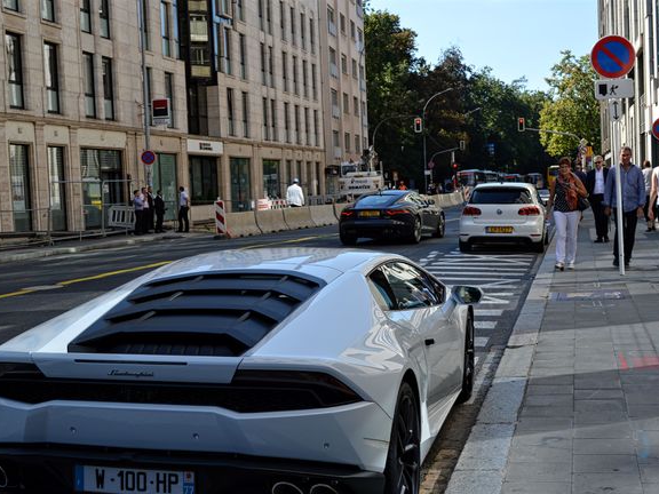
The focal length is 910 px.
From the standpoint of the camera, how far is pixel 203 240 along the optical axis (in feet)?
97.5

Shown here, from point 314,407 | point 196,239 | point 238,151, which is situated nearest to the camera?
point 314,407

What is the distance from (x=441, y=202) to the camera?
60806 millimetres

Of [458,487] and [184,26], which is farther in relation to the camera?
[184,26]

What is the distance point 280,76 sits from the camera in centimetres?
5840

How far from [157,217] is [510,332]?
88.0 feet

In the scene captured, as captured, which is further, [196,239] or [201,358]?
[196,239]

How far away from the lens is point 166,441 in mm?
3512

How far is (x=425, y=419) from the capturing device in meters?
4.48

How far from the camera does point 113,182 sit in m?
36.3

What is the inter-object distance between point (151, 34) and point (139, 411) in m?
39.3

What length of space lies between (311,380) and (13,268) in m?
18.6

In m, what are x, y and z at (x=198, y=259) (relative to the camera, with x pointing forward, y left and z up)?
(5.18, 0.74, -0.07)

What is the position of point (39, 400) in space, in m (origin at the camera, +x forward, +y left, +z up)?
(3.74, 1.19, -0.63)

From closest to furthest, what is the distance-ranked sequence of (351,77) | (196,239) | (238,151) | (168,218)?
1. (196,239)
2. (168,218)
3. (238,151)
4. (351,77)

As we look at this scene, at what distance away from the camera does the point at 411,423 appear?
4182mm

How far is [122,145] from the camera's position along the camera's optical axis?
123ft

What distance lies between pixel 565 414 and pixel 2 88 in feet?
91.4

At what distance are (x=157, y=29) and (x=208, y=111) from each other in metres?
7.32

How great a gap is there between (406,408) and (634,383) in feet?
9.86

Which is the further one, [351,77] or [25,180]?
[351,77]

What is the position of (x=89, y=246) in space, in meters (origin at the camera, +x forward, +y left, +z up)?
(27.08, 7.14, 0.02)

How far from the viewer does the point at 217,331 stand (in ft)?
12.2
